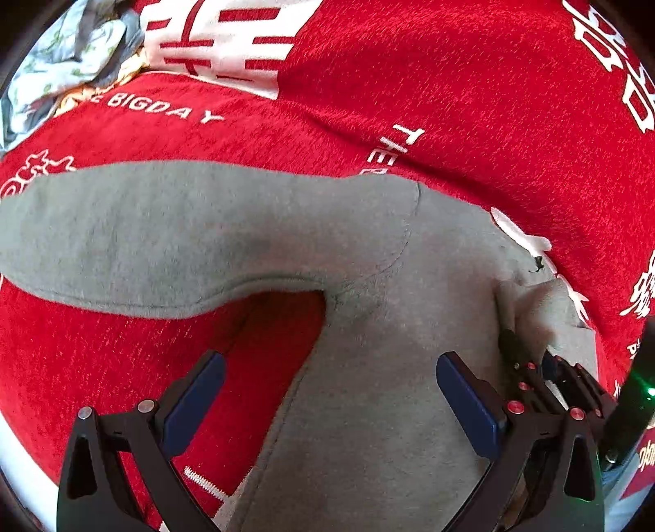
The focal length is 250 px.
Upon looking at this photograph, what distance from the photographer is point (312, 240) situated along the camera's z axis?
0.169 meters

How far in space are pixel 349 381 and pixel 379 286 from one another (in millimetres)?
65

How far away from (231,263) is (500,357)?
0.210 metres

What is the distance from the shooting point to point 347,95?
0.246m

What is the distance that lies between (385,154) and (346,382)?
26.9 centimetres

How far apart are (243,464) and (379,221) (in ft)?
0.643

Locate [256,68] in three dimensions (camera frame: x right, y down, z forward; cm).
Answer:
(-9.3, -27.0, 22.9)

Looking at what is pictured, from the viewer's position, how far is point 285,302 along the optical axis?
16.2 centimetres

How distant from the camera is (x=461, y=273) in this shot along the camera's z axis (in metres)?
0.195

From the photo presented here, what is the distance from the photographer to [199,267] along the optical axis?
0.138 m

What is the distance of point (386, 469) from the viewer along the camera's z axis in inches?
4.24

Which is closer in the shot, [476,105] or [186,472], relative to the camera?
[186,472]

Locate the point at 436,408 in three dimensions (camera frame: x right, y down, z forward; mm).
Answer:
(66, 79, 129)

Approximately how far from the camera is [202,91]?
24.3 cm

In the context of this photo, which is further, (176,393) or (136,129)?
(136,129)

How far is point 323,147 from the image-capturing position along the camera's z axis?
0.884 ft

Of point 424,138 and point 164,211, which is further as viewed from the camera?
point 424,138

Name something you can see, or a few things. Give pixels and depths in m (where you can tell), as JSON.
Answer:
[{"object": "crumpled pale floral cloth", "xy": [61, 61]}, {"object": "small grey fleece garment", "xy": [368, 327], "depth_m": 0.148}]
